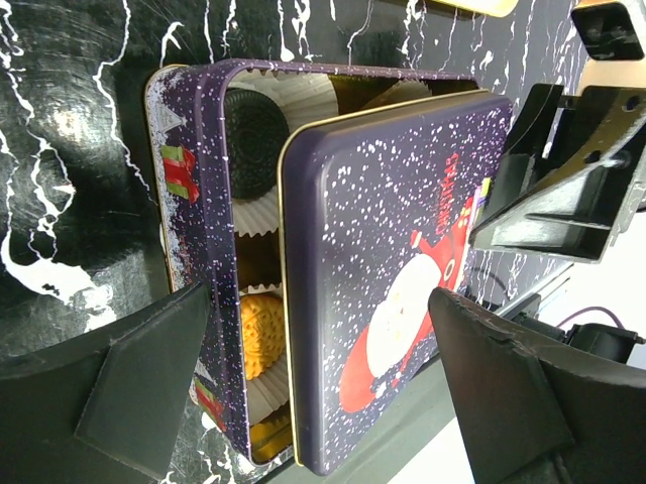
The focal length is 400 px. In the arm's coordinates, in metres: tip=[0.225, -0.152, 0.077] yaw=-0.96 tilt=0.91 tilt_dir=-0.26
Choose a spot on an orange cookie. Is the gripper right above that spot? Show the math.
Orange cookie: at (260, 310)
Going straight down, the gripper lands at: (319, 296)
Error right in the picture: about -0.010 m
Error up in the picture: about -0.013 m
Picture right, in the arm's axes = (cos(yaw), sin(yaw)) = (cos(-0.96), sin(-0.96)) = (0.574, -0.819)
Picture up, in the arm's axes = (-sin(yaw), cos(yaw)) = (0.819, 0.574)
Move = error right * picture right + error up * picture up = -0.010 * (0.574, -0.819) + (-0.013) * (0.819, 0.574) = (-0.016, 0.001) m
Target = tip + move = (0.225, -0.152) + (-0.016, 0.001) = (0.209, -0.151) m
Length of the move = sqrt((-0.016)^2 + 0.001^2) = 0.016 m
Lined up (within 0.02 m)? 0.016 < 0.02, so yes
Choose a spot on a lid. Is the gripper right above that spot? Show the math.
Lid: at (378, 184)
Going straight down, the gripper lands at: (319, 296)
Error right in the picture: about 0.019 m
Error up in the picture: about 0.041 m
Picture right, in the arm's axes = (cos(yaw), sin(yaw)) = (cos(-0.96), sin(-0.96)) = (0.574, -0.819)
Picture up, in the arm's axes = (-sin(yaw), cos(yaw)) = (0.819, 0.574)
Move = error right * picture right + error up * picture up = 0.019 * (0.574, -0.819) + 0.041 * (0.819, 0.574) = (0.044, 0.008) m
Target = tip + move = (0.225, -0.152) + (0.044, 0.008) = (0.269, -0.144) m
Length of the move = sqrt(0.044^2 + 0.008^2) = 0.045 m
Lined up (within 0.02 m)? 0.045 >= 0.02, so no
